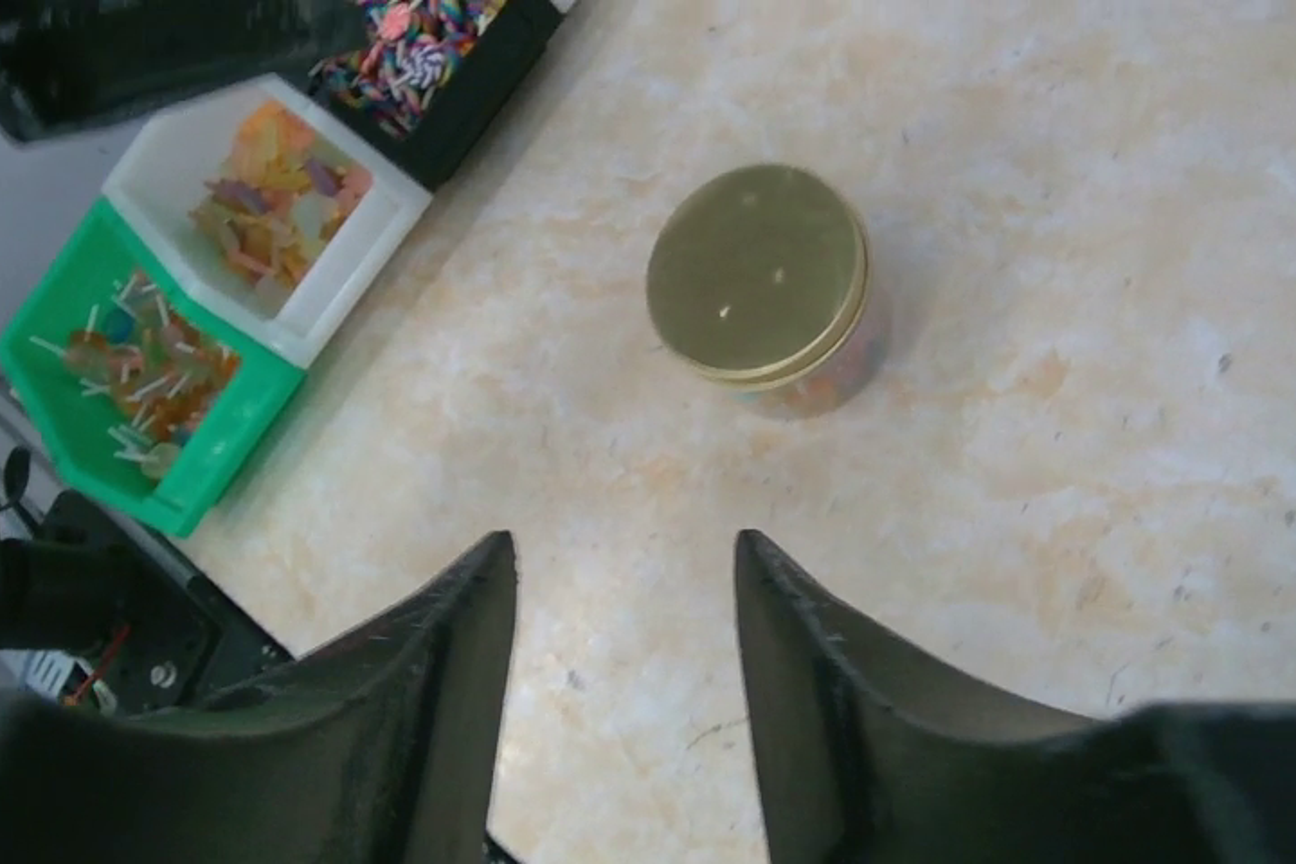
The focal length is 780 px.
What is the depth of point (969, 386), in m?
0.31
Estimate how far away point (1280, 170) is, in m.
0.28
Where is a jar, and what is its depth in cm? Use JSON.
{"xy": [771, 315], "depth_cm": 27.5}
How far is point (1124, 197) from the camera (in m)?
0.30
